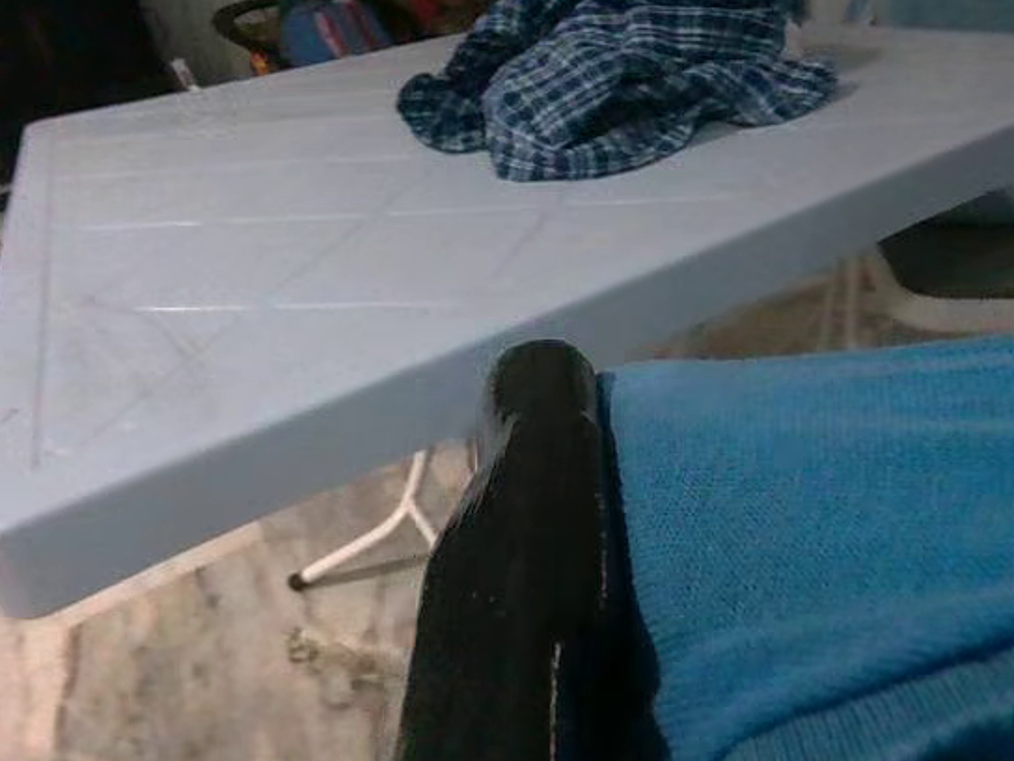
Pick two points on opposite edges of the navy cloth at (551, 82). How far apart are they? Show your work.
Actual span ≈ 29.5 cm
Edges: (406, 119), (786, 24)
Span in pixels = √((786 - 406)² + (119 - 24)²) = 392 px
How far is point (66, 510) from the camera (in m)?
0.270
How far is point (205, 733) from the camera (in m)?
0.989
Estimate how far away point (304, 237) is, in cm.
45.5
